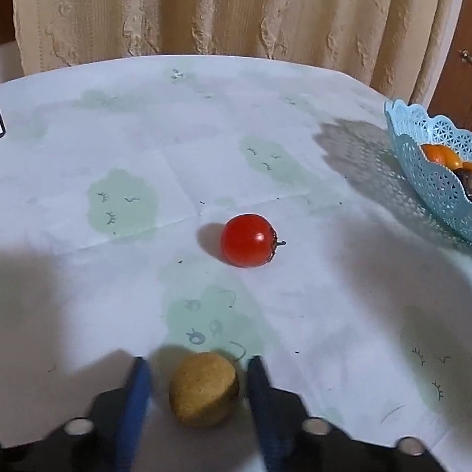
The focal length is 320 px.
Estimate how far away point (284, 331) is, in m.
0.145
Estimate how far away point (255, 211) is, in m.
0.195
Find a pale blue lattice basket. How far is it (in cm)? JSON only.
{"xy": [400, 115], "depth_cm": 25.3}
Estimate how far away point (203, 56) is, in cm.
36.9
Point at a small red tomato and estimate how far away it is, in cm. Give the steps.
Location: (249, 238)
Endpoints: (225, 259), (270, 224)
Apparent span = √((270 - 225)² + (259 - 224)²) = 57 px
Real span ≈ 2.9 cm
Depth = focal length × real span / apparent span = 320 × 2.9 / 57 = 16.3 cm
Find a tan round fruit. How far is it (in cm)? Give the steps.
Location: (205, 383)
Endpoints: (169, 389), (238, 389)
Apparent span = 238 - 169 = 69 px
Real span ≈ 2.4 cm
Depth = focal length × real span / apparent span = 320 × 2.4 / 69 = 11.1 cm
